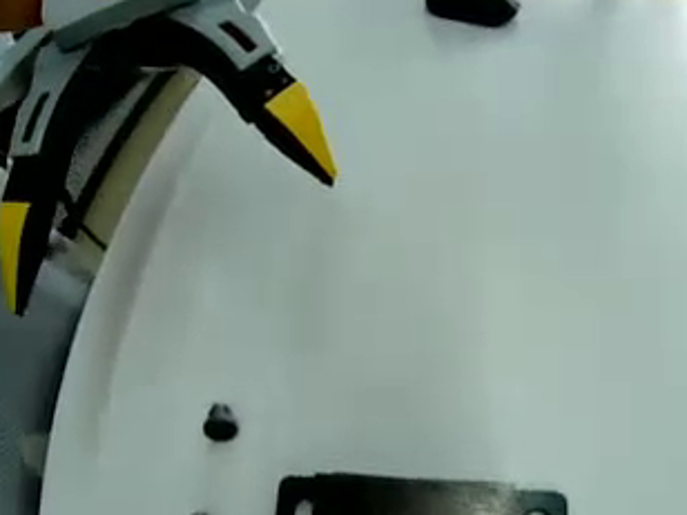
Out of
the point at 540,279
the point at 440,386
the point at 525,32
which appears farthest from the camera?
the point at 525,32

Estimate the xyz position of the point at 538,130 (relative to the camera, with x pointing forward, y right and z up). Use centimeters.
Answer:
(32.1, 13.7, 9.9)

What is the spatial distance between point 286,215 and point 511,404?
0.184 meters

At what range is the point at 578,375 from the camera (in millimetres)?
212

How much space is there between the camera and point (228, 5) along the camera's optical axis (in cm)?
18.1

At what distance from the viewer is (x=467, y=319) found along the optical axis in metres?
0.242

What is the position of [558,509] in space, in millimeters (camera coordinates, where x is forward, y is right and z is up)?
(174, 93, -113)

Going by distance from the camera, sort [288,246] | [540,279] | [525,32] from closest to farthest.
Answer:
[540,279] → [288,246] → [525,32]

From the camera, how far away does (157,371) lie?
0.264m

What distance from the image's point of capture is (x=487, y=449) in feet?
0.659

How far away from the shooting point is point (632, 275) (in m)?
0.239

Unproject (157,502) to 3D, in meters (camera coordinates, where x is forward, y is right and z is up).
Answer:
(0.218, -0.109, -0.122)

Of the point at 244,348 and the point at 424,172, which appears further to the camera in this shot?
the point at 424,172

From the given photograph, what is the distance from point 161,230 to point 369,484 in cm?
24.2

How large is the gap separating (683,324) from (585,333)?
6.3 centimetres

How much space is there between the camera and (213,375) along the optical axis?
0.254m

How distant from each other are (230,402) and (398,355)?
0.094 meters

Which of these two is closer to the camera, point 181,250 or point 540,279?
point 540,279

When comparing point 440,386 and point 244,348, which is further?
point 244,348

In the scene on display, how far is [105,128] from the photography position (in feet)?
5.293

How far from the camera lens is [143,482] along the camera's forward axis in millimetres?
226

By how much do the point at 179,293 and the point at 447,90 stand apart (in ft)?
0.822

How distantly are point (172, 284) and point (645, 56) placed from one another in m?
0.460
